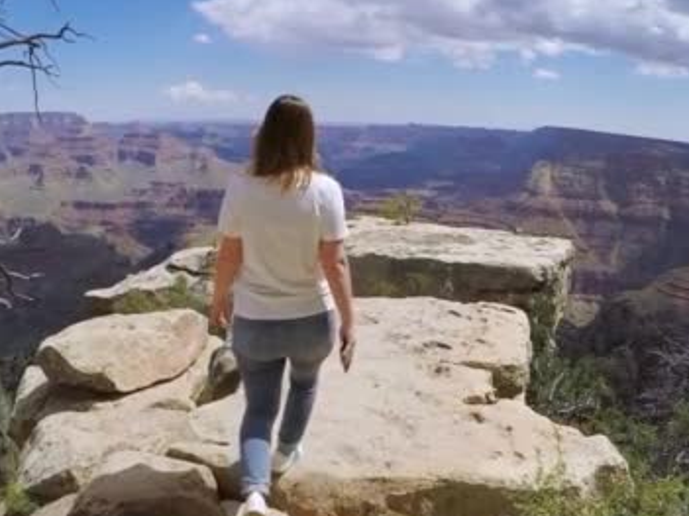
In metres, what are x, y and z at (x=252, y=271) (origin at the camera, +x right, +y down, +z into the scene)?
(-0.55, 0.08, 4.85)

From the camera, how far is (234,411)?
714cm

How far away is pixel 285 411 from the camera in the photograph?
5545 millimetres

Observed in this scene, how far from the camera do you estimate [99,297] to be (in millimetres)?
13718

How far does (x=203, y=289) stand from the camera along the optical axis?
14.1m

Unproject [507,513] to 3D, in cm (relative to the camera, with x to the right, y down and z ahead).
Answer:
(112, 177, 575)

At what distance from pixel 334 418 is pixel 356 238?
7.54 m

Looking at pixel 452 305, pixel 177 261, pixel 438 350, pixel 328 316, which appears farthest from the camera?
pixel 177 261

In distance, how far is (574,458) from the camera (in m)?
6.39

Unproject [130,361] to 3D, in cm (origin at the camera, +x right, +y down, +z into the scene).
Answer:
(-223, 108, 848)

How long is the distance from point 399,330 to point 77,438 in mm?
3824

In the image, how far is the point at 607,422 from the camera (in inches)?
969

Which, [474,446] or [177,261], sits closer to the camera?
[474,446]

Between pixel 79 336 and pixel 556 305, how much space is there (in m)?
7.79

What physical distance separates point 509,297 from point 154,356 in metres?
6.07

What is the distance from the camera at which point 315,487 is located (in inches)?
220

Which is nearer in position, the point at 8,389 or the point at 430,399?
the point at 430,399

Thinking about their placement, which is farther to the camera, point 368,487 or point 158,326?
point 158,326

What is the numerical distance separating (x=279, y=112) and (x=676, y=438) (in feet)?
81.9

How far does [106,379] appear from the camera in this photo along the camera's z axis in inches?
326

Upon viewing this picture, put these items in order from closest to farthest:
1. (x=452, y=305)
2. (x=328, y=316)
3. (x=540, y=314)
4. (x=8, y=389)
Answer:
(x=328, y=316) < (x=452, y=305) < (x=540, y=314) < (x=8, y=389)

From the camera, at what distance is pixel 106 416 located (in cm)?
789

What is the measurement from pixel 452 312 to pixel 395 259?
2.74 m
